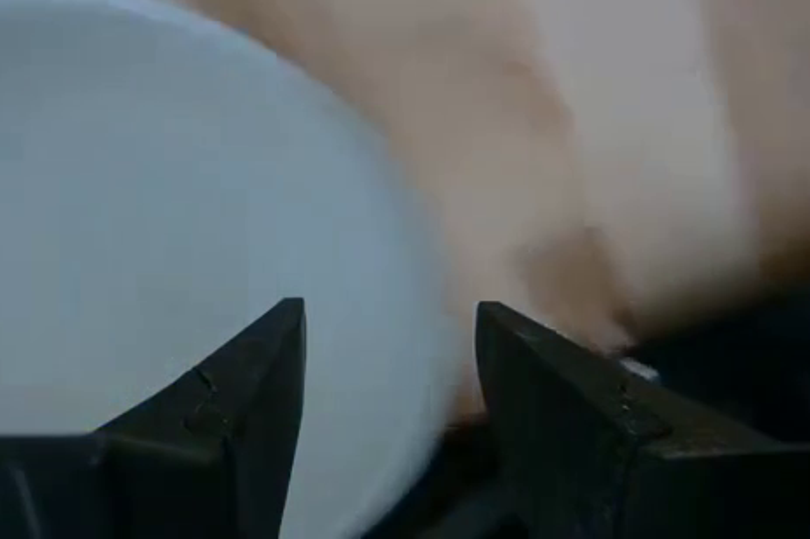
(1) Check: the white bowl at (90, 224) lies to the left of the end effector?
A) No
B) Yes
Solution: B
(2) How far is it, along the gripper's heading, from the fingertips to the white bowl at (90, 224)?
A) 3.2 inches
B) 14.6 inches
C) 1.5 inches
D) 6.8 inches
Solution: A
